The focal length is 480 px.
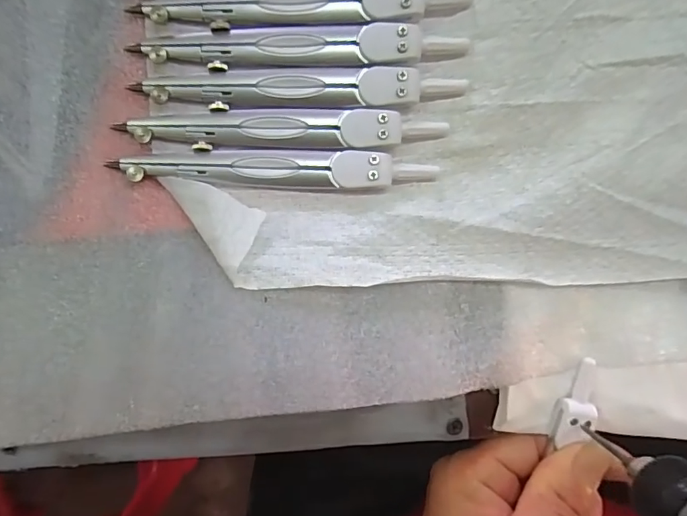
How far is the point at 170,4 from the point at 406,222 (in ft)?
0.410

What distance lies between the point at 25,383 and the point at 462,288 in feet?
0.574

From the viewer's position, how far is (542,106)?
7.79 inches

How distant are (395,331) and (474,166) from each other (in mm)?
75

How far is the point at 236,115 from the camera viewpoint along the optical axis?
0.190m

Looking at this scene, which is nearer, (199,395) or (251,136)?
(199,395)

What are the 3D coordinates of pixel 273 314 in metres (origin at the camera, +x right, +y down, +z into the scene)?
(-0.025, 0.020, 0.174)

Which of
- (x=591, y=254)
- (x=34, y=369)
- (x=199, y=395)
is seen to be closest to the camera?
(x=199, y=395)

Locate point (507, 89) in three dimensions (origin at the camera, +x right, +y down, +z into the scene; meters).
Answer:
(0.064, -0.066, 0.194)

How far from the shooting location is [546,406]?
0.706ft

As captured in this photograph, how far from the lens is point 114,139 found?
0.190 m

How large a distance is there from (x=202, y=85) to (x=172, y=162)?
32mm

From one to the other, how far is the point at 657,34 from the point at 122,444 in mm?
274

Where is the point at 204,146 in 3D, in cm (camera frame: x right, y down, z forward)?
(-5.6, -4.5, 19.0)

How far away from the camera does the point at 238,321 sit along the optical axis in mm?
170

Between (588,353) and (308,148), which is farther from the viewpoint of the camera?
(588,353)

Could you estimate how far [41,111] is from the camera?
0.187 m

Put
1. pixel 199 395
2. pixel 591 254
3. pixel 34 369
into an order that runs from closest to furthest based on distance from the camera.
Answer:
pixel 199 395, pixel 34 369, pixel 591 254

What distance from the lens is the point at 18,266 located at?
0.609ft

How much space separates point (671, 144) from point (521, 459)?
146mm

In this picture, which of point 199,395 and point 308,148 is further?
point 308,148

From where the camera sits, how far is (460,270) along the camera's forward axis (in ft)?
0.644

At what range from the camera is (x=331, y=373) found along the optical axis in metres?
0.169
